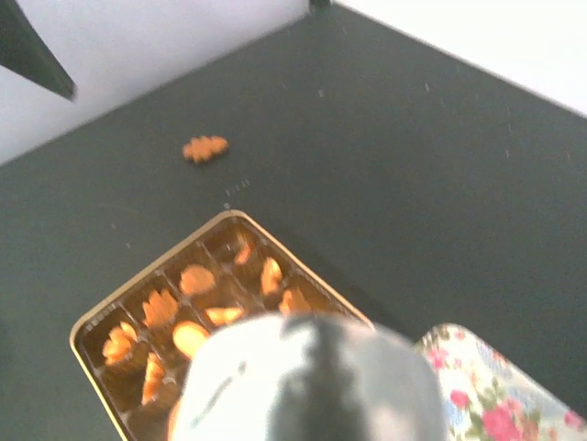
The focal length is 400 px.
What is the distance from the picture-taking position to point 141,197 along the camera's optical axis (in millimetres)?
468

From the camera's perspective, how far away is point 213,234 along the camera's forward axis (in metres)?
0.365

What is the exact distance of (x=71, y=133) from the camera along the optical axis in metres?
0.558

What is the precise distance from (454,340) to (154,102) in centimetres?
50.6

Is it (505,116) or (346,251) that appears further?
(505,116)

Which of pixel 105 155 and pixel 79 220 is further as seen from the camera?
pixel 105 155

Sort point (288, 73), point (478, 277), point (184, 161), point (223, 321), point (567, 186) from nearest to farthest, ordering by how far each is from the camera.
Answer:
point (223, 321)
point (478, 277)
point (567, 186)
point (184, 161)
point (288, 73)

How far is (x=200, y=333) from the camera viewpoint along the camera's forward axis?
312mm

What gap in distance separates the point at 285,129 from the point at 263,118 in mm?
39

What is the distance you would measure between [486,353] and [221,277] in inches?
8.74

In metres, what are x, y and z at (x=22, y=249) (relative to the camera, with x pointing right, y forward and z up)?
(-0.310, 0.434, -0.033)

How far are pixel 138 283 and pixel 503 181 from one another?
0.385 m

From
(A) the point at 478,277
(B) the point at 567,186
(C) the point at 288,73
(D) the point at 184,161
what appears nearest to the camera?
(A) the point at 478,277

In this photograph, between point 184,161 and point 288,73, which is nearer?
point 184,161

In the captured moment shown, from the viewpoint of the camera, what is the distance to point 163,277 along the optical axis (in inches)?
13.47

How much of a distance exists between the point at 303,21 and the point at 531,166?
448 mm

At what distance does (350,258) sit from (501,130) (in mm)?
257

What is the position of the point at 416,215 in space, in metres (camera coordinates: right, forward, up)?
(0.127, 0.420, 0.005)

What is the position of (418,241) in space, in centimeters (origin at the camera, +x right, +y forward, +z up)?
(12.3, 40.1, -2.0)

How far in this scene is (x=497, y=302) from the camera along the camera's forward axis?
356mm

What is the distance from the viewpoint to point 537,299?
356 millimetres

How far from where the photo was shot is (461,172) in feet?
1.483

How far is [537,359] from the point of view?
325 mm
